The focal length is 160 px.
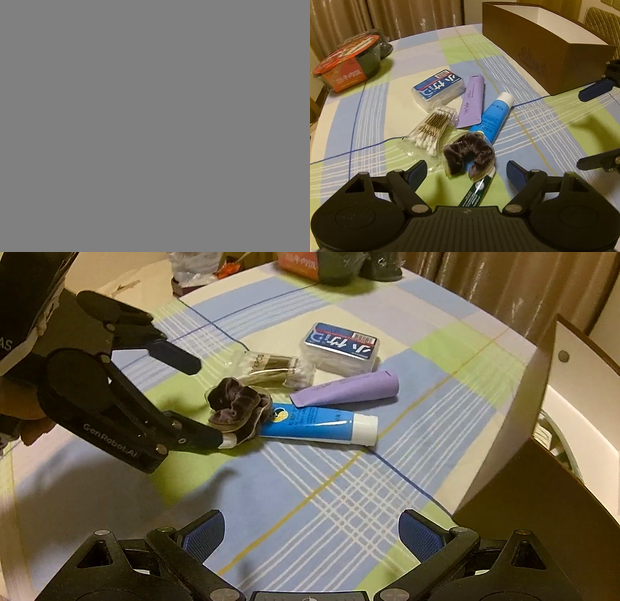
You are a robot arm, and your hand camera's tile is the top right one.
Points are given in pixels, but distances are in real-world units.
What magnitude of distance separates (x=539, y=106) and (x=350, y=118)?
372 mm

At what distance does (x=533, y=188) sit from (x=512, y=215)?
0.086 ft

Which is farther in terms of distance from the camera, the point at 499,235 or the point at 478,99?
the point at 478,99

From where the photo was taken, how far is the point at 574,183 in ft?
0.244

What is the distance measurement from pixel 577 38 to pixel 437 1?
1.207 metres

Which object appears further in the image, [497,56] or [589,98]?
[497,56]

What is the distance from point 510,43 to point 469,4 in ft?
3.318

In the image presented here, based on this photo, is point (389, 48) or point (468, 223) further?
point (389, 48)

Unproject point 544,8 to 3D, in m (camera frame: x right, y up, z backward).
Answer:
(0.290, 0.429, -0.412)

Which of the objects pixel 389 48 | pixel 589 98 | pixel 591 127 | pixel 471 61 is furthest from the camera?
pixel 389 48

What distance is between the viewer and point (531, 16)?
1.496ft

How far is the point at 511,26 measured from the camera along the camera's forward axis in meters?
0.313

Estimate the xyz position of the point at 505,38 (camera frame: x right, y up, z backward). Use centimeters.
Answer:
(10.4, 22.7, -36.1)

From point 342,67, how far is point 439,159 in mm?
310

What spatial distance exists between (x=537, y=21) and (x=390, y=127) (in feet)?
2.032

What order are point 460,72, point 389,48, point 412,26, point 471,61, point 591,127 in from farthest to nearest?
point 412,26 > point 389,48 > point 471,61 > point 460,72 > point 591,127

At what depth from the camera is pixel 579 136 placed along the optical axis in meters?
0.218

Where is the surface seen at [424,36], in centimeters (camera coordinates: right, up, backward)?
(-14.6, 31.5, -49.2)

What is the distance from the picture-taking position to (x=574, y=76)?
0.841 feet

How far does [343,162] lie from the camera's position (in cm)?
20.9

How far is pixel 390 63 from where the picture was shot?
15.36 inches

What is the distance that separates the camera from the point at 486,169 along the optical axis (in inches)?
6.66

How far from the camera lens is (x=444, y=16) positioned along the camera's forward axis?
3.877 ft
